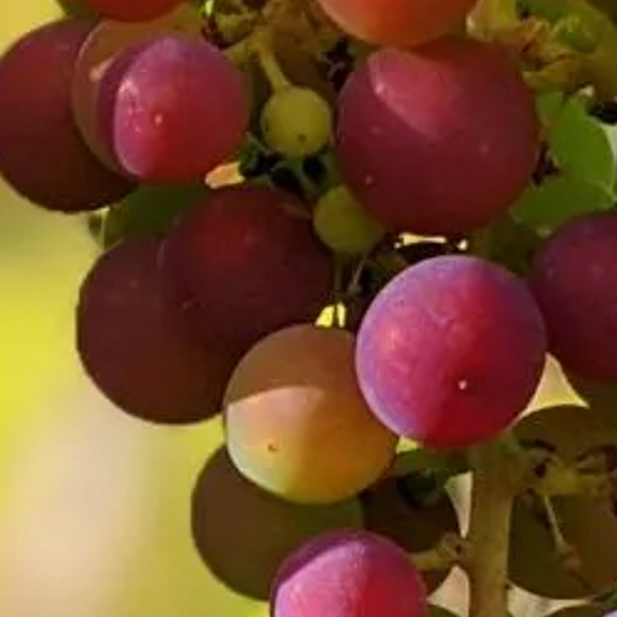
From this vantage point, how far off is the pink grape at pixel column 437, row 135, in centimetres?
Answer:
approximately 24.5 cm
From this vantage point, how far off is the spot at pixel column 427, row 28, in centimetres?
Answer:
approximately 24.7 cm
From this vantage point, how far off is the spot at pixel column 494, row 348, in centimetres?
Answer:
approximately 24.4 cm
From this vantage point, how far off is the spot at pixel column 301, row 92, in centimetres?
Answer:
approximately 25.9 cm
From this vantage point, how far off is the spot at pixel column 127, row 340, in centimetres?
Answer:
approximately 26.8 cm
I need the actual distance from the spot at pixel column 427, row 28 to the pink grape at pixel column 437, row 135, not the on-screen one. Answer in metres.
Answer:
approximately 0.008 m
